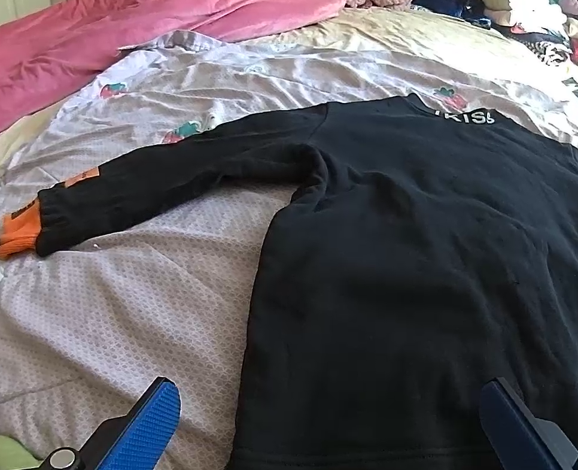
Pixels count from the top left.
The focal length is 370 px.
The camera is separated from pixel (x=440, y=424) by 0.173 m.
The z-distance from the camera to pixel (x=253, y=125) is 0.399 m.
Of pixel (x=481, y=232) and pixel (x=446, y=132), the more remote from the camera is pixel (x=446, y=132).
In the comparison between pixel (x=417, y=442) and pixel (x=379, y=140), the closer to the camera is pixel (x=417, y=442).
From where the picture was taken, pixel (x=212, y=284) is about 0.245 m away.
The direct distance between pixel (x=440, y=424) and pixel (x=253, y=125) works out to 0.344 m.
